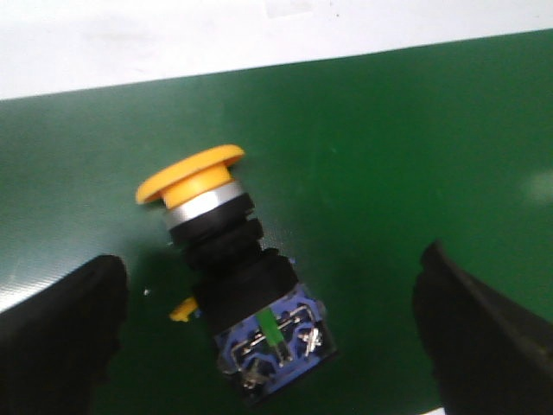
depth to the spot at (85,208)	156 mm.
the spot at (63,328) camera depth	82 mm.
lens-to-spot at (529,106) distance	201 mm.
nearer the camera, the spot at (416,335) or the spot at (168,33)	The spot at (416,335).
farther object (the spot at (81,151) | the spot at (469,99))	The spot at (469,99).
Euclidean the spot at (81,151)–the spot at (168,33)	117 mm.
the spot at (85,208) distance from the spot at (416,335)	136 mm.
